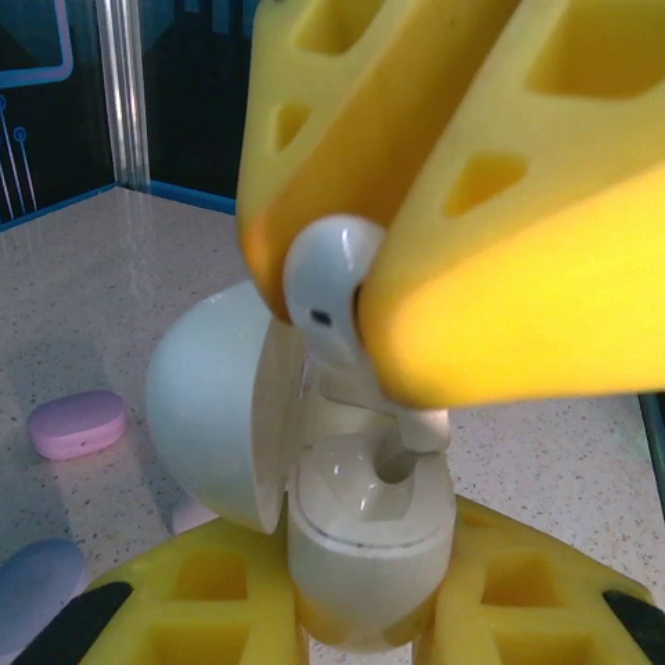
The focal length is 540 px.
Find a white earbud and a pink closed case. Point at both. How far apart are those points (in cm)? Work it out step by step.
White earbud: pixel (330, 277), depth ≈ 4.6 cm
Pink closed case: pixel (78, 423), depth ≈ 34.8 cm
Gap in the image plane ≈ 19.0 cm
Depth gap = 34.8 - 4.6 = 30.2 cm
Total distance = sqrt(gap in the image plane^2 + depth gap^2) = sqrt(19.0^2 + 30.2^2) = 35.7 cm
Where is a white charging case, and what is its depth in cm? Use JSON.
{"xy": [365, 534], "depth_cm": 5.6}
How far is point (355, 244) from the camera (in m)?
0.04
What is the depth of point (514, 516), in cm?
36.1
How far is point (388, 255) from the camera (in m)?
0.04
